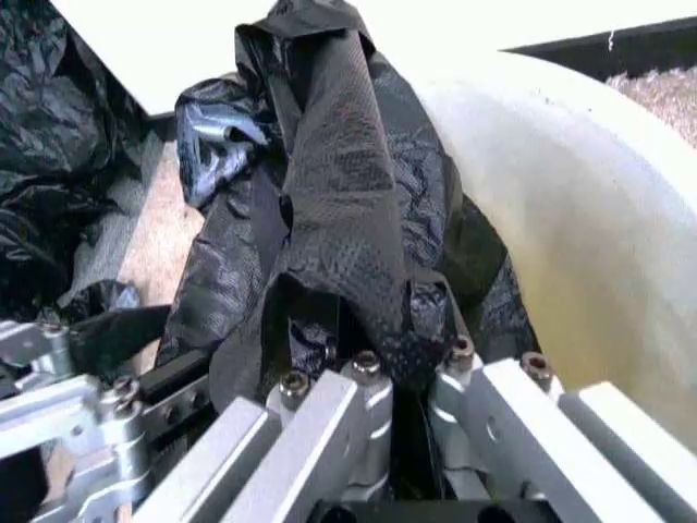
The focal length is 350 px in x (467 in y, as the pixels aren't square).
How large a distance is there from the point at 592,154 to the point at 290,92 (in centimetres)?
13.7

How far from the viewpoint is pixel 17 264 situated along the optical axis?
0.597m

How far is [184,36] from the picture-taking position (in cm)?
55.3

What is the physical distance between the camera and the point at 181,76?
0.619m

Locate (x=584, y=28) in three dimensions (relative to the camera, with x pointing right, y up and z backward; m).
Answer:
(0.280, 0.208, -0.409)

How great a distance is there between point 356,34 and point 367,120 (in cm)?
4.6

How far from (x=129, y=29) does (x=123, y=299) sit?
1.074 ft

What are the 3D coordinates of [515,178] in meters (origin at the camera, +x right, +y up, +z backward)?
(0.092, 0.035, -0.190)

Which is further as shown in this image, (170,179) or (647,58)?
(170,179)

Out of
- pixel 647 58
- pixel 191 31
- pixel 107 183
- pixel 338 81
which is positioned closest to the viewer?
pixel 338 81

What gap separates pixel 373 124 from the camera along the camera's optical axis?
0.139m

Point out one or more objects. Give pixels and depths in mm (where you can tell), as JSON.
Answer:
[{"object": "garbage bag", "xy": [339, 175], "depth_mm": 128}, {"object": "trash bin wall", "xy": [566, 218]}]

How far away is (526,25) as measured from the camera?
42.3 centimetres

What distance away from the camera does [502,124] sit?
18.0cm

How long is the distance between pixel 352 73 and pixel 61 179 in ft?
2.298

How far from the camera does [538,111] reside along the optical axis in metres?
0.165

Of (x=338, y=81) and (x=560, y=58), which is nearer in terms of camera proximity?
(x=338, y=81)

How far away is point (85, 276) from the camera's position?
67.6cm
